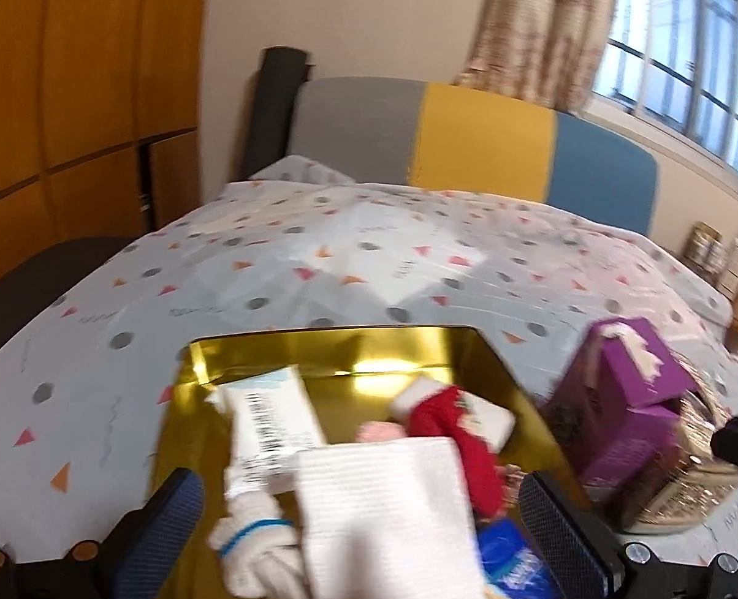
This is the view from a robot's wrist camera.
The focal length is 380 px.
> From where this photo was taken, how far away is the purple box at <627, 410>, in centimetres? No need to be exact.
19 cm
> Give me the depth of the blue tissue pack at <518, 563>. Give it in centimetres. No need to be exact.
17 cm
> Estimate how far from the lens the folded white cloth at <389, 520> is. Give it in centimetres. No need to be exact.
18 cm
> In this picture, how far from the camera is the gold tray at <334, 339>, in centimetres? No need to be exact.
35 cm
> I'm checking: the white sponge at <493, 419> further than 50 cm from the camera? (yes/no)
no
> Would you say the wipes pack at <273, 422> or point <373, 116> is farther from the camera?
point <373, 116>
